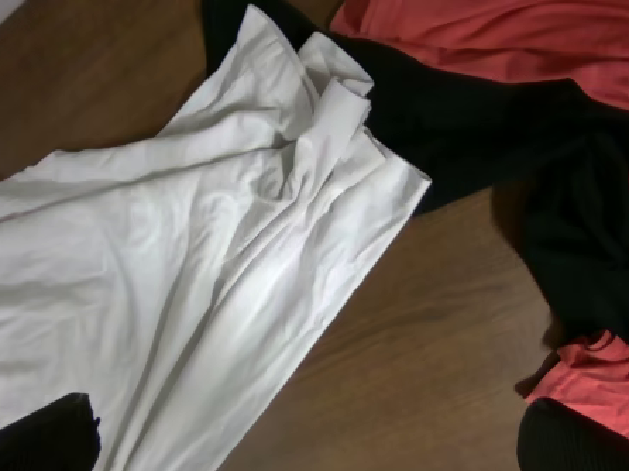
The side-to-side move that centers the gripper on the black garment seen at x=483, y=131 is 4.8in right.
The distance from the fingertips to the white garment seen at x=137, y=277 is 14.2in.
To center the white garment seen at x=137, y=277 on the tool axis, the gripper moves 6.3in left and 4.9in down.
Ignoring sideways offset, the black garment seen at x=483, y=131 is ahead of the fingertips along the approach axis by 10.1in.
